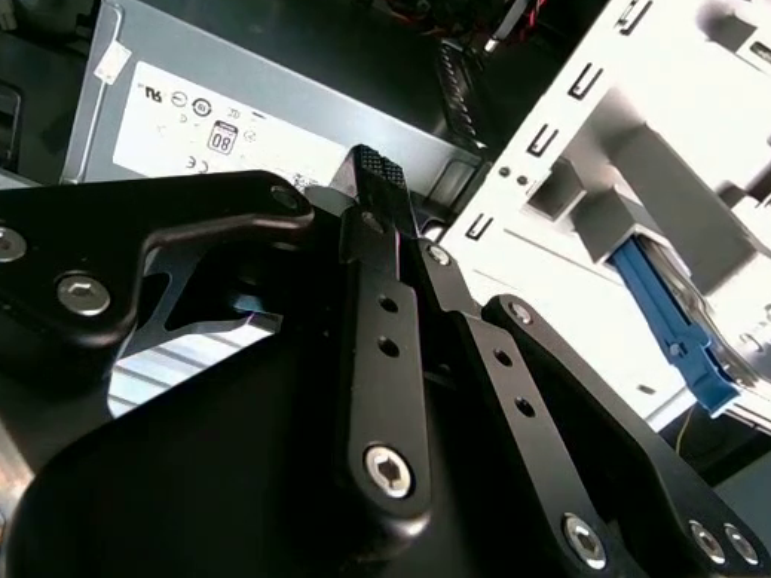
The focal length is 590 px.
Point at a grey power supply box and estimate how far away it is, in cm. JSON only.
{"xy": [231, 64], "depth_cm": 19.8}
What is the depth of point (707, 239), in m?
0.27
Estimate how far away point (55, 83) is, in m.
0.32
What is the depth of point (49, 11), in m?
0.34
